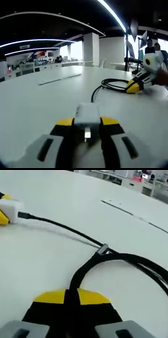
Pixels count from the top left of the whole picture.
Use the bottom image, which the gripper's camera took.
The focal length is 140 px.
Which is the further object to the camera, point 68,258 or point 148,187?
point 148,187

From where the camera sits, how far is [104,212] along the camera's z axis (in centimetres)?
36.2

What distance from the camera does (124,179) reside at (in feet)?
6.55

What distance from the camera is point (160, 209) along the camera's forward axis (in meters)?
0.57

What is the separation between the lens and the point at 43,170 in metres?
0.93

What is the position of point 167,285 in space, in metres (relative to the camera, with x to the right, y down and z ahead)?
(0.124, 0.051, 0.174)

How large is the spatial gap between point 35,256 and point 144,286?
0.15 meters

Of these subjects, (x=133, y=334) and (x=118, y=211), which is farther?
(x=118, y=211)

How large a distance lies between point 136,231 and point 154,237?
0.156ft

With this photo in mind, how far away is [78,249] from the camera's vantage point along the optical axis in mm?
205

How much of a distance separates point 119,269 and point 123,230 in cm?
13.1

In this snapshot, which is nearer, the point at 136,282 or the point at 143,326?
the point at 143,326

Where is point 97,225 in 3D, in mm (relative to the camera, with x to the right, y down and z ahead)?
(29, -60, 287)

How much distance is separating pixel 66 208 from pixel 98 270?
8.45 inches

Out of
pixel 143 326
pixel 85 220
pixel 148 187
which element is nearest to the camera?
pixel 143 326

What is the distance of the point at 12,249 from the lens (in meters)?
0.17

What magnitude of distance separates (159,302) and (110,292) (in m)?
0.07

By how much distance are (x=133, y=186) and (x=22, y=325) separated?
2.37 m

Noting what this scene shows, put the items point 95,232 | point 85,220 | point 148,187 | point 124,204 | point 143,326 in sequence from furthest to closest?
point 148,187, point 124,204, point 85,220, point 95,232, point 143,326

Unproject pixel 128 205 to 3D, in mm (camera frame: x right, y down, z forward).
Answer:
(172, -174, 475)

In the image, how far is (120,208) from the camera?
16.47 inches

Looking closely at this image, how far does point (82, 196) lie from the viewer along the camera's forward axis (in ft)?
1.47

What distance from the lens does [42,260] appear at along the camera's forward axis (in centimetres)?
17.0
